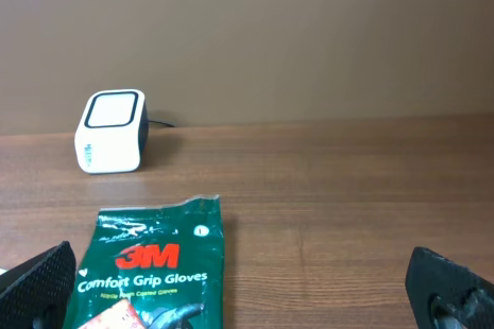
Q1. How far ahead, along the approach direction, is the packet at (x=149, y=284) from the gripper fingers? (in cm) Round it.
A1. approx. 14 cm

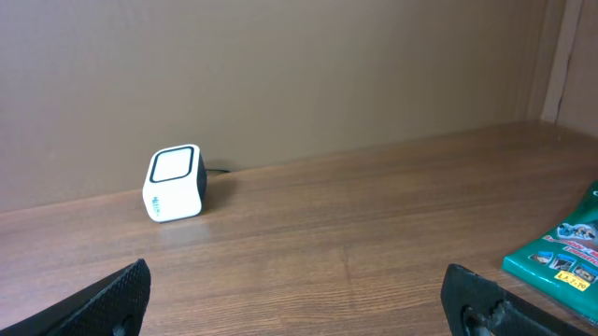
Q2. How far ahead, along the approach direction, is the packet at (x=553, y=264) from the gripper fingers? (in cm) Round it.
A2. approx. 15 cm

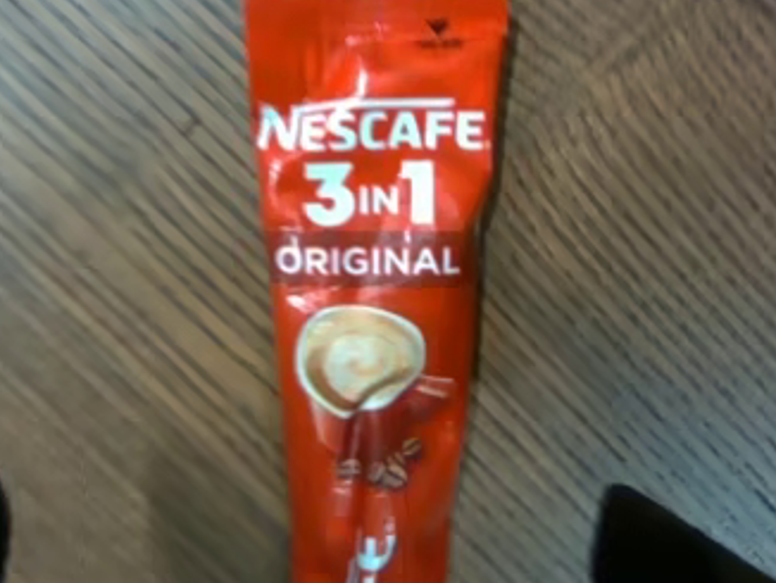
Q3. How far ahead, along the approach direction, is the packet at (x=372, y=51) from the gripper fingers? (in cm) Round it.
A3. approx. 3 cm

